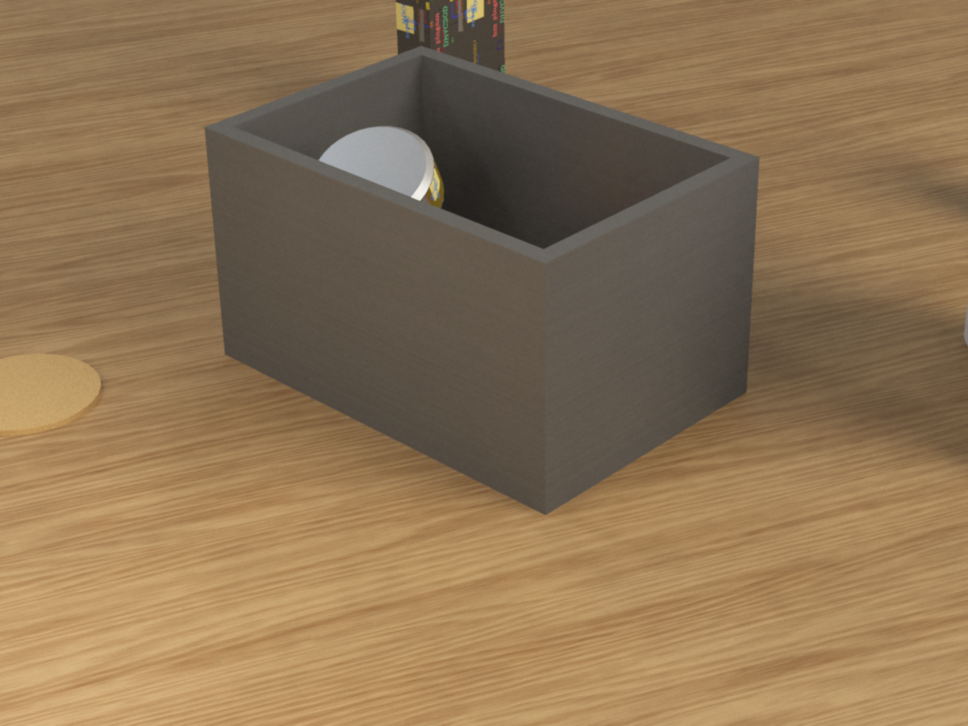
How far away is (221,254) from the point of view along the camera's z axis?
1358mm

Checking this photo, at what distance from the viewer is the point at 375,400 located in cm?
129.7

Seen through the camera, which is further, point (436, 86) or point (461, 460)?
point (436, 86)

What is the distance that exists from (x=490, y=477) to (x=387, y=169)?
215 millimetres

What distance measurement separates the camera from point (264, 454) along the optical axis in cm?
128.5

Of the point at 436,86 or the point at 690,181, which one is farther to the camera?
the point at 436,86

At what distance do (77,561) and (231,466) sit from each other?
0.130 m

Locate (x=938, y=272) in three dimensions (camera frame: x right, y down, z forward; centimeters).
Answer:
(33.7, -6.7, 149.4)

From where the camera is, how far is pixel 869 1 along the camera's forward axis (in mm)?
2019

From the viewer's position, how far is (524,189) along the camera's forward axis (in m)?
1.404

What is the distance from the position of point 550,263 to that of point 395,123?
329mm

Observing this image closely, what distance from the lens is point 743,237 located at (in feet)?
4.193

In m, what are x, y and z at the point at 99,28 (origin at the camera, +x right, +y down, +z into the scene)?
(-0.378, -0.329, 1.984)

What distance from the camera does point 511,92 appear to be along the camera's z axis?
137.8 centimetres

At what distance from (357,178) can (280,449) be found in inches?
7.22

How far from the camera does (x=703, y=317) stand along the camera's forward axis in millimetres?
1274

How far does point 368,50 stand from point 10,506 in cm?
80.5

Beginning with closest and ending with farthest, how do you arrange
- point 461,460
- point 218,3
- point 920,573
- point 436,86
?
point 920,573 < point 461,460 < point 436,86 < point 218,3

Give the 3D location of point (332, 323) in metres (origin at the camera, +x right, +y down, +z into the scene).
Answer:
(-0.097, -0.025, 1.299)

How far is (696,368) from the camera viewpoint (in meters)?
1.289

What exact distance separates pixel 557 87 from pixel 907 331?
1.723 ft

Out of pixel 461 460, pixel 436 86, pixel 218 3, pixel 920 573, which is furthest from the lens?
pixel 218 3
